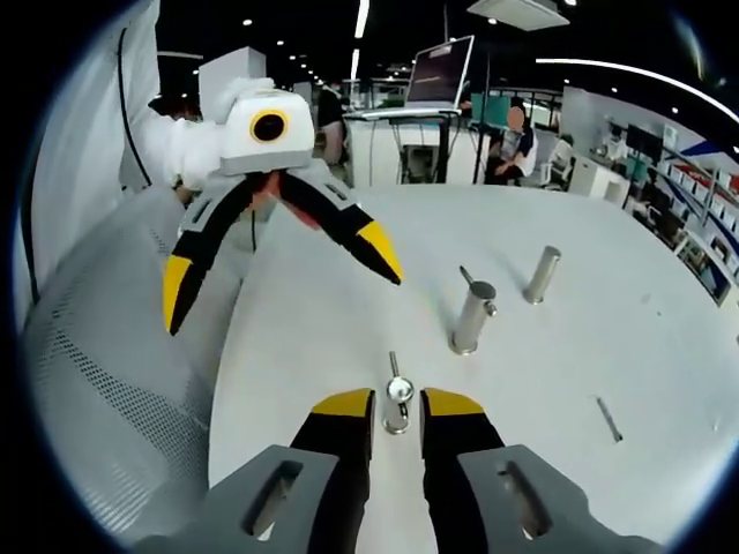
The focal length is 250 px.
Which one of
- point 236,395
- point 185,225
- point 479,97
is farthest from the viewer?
point 479,97

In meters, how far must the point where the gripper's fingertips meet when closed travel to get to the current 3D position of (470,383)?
0.078

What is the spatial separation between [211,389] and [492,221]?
0.459 m

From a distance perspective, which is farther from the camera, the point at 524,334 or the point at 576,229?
the point at 576,229

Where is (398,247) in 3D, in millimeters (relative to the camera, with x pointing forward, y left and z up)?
(314, -18, 45)

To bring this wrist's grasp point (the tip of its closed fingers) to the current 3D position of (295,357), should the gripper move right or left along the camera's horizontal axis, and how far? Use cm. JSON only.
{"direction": "left", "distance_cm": 7.9}

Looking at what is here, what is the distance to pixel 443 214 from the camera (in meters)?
0.396

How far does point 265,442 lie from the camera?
0.425 feet

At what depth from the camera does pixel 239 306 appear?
232mm

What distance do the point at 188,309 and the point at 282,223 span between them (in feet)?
0.959

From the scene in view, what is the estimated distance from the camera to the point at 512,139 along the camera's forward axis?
1745 millimetres

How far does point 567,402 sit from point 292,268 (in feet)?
1.050

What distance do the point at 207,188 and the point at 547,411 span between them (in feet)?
1.048

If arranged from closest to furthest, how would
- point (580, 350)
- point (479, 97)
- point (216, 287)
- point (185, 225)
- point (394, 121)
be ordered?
point (185, 225) < point (580, 350) < point (216, 287) < point (394, 121) < point (479, 97)

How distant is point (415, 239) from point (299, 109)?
9.05 inches

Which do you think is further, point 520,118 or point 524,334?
point 520,118

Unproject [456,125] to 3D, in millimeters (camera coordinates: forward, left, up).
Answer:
(1804, -640, 1405)

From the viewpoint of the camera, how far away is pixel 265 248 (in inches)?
12.57

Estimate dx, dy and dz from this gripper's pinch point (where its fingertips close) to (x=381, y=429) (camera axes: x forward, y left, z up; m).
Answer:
(0.019, 0.006, -0.038)

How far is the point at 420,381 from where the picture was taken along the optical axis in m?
0.174

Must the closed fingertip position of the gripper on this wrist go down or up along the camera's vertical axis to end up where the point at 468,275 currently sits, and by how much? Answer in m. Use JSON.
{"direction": "up", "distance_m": 0.067}

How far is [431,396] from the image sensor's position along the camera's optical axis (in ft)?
0.323

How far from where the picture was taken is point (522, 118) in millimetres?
1383

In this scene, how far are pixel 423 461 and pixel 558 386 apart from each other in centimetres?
13.0

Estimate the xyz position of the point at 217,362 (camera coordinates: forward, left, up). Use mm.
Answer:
(196, 169, -82)

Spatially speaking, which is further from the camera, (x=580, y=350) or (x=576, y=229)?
(x=576, y=229)

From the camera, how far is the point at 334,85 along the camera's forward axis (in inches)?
100.16
